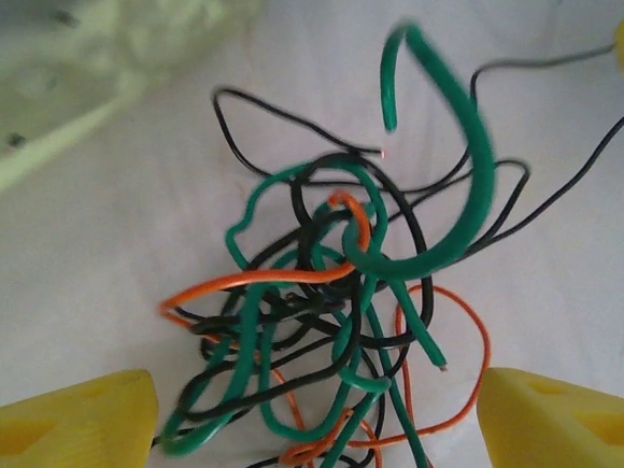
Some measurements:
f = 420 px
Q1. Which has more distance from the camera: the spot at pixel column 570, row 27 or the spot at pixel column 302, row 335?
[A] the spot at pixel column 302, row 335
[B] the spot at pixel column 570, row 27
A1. B

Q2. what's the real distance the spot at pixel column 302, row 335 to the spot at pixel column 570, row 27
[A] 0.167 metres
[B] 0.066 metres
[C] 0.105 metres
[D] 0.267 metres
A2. A

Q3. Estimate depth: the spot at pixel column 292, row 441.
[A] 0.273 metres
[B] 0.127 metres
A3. B

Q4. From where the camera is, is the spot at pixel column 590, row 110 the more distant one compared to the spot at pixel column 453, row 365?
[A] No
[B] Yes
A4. B

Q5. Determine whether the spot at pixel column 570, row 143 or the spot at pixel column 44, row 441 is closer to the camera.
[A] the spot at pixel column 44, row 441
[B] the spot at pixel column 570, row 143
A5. A

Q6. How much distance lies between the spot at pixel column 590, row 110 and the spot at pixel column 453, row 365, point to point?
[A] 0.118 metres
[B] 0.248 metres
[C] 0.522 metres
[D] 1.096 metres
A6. A

